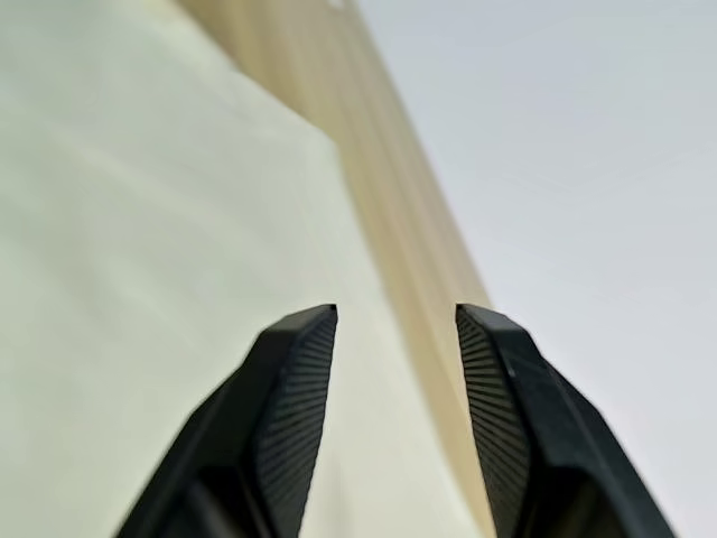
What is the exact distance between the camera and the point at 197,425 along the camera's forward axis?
6.1 centimetres

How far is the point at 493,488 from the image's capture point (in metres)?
0.069

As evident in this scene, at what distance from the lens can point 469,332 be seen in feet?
0.268

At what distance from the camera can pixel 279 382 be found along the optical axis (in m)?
0.062

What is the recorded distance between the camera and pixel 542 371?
0.064 meters

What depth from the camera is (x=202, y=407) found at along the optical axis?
6.2 centimetres

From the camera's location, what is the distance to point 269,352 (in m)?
0.068

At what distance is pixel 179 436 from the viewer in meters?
0.062
